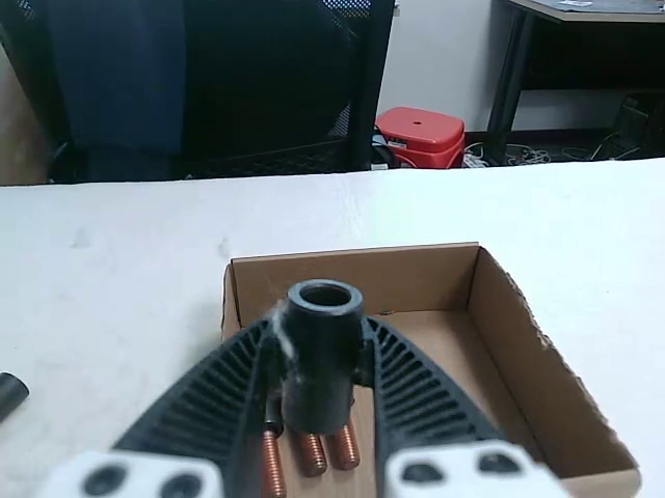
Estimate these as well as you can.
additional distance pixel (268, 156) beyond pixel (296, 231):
11 in
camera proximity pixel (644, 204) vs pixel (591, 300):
pixel (591, 300)
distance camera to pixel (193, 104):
21 in
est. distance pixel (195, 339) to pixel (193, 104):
14 in
